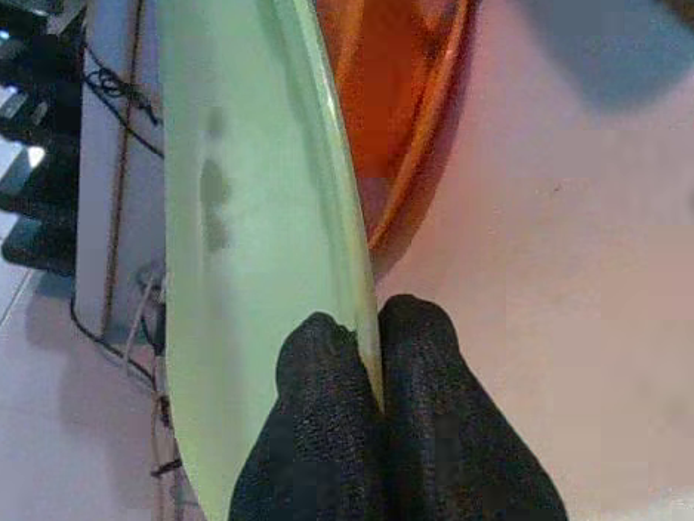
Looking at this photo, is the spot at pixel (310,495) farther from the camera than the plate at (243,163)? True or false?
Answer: false
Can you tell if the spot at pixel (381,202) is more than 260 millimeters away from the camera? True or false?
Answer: true
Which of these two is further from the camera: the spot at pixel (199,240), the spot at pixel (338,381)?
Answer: the spot at pixel (199,240)
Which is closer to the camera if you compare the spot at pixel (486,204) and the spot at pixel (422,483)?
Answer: the spot at pixel (422,483)
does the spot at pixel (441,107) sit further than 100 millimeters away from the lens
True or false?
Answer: true
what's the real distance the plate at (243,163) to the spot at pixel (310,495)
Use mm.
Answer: 137 millimeters
